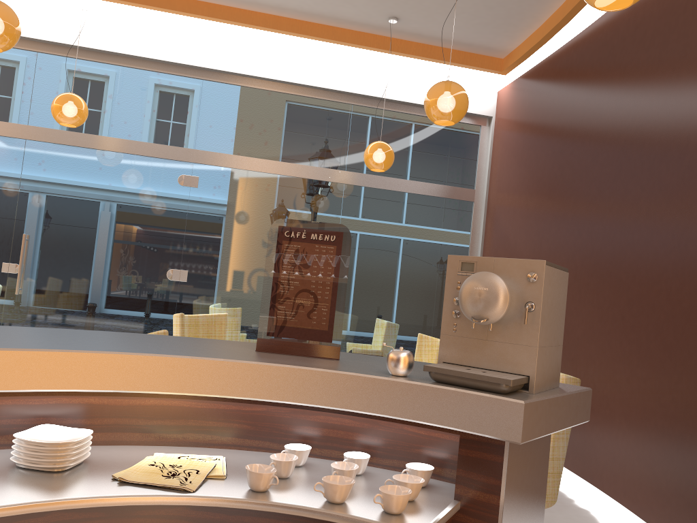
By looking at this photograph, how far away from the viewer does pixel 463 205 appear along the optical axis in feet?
22.9

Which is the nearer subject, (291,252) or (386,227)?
(291,252)

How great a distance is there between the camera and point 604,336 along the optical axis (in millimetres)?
4430

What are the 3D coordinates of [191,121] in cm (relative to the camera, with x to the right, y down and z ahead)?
(-166, -148, 639)

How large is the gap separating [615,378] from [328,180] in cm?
364

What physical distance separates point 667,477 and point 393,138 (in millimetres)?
4459

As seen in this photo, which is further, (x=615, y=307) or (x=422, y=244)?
(x=422, y=244)

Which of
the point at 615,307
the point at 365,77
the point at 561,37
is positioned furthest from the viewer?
the point at 365,77

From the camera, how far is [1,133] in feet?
19.7

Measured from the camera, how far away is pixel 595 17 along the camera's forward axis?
5196 millimetres

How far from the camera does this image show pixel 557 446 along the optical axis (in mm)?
2949

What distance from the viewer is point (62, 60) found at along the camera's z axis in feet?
20.2

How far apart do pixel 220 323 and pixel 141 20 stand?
335 cm

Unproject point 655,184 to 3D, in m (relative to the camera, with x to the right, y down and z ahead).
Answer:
(2.03, -0.51, 3.99)

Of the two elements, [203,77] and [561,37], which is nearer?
[561,37]

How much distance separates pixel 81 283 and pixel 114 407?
16.1 ft

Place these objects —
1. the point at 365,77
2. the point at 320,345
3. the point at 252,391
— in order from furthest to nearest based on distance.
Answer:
the point at 365,77, the point at 320,345, the point at 252,391

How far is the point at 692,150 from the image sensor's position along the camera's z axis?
3.59m

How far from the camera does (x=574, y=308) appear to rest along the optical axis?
4.92 m

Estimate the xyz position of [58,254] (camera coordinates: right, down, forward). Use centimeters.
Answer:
(-292, -7, 609)

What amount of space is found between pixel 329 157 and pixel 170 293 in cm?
225

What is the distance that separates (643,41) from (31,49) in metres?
5.62

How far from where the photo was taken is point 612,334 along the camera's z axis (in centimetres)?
433
